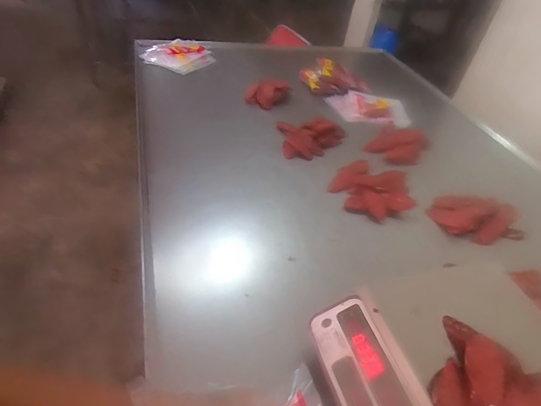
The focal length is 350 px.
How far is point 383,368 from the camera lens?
432mm

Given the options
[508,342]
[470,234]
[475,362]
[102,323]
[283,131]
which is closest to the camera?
[475,362]

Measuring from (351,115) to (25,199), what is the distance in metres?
1.643

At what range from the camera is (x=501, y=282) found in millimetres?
501

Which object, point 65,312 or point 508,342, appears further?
point 65,312

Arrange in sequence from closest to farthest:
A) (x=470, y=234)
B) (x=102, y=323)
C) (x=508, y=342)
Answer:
1. (x=508, y=342)
2. (x=470, y=234)
3. (x=102, y=323)

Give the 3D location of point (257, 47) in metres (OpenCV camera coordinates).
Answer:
(-0.054, -0.654, 1.457)

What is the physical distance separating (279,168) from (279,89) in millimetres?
342

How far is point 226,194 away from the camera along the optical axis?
809mm

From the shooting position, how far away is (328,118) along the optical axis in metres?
1.081

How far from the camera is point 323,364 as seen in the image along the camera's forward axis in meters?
0.465

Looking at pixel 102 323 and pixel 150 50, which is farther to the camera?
pixel 102 323

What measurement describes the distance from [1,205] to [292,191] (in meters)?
1.650

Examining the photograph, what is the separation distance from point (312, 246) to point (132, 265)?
3.466ft

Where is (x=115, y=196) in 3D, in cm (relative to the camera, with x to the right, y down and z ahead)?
(-76.6, -3.6, 172.3)

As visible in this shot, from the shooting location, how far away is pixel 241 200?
80.4 cm

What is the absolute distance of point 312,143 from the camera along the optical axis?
0.947 m

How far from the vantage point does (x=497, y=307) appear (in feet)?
1.573

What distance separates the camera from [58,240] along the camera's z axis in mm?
1690

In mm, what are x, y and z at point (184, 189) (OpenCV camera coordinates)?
(-195, -31, 788)

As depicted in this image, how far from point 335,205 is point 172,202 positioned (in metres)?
0.365

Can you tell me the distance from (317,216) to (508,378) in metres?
0.448

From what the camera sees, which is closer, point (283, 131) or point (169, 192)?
point (169, 192)
